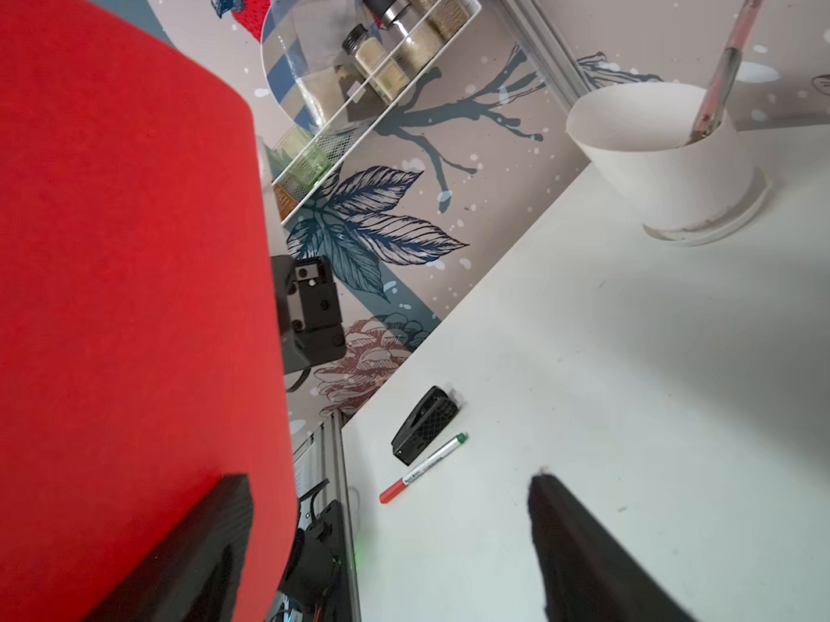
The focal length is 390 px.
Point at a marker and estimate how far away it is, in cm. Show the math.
Pixel: (450, 446)
Edges: (380, 501), (465, 434)
Apparent span = √((465 - 380)² + (501 - 434)²) = 108 px
Real span ≈ 14.6 cm
Depth = focal length · real span / apparent span = 390 · 14.6 / 108 = 52.7 cm
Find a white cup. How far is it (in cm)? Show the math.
Pixel: (694, 187)
Edges: (616, 85), (733, 230)
Apparent span = √((733 - 616)² + (230 - 85)²) = 186 px
Real span ≈ 19.1 cm
Depth = focal length · real span / apparent span = 390 · 19.1 / 186 = 40.0 cm
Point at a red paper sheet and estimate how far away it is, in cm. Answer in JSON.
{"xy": [121, 281], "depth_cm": 7.4}
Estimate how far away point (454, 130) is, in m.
0.74
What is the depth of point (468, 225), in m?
0.79
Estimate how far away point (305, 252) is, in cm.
74.5
